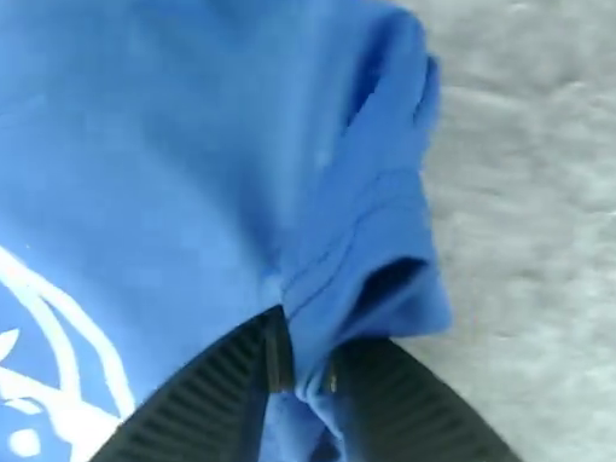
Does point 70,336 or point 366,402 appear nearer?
point 366,402

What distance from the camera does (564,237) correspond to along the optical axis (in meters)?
0.146

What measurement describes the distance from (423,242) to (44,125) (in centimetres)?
9.8

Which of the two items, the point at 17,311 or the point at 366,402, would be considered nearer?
the point at 366,402

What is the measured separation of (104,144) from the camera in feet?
0.461

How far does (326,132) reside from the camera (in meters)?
0.134

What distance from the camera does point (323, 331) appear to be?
0.123 m

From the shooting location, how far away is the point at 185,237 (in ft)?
0.480

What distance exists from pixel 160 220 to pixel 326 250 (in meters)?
0.046

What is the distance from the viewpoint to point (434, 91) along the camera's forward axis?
13.0cm

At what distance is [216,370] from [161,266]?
0.165 ft

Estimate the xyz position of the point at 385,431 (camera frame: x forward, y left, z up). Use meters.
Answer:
(0.092, -0.013, -0.033)

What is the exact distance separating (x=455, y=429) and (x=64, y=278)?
0.370ft

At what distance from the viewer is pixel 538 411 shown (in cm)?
16.6

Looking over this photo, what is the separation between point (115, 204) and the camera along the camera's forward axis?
0.145 meters

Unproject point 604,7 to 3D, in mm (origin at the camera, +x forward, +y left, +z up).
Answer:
(125, -69, 52)

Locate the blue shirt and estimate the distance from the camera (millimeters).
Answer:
(192, 156), 139 millimeters
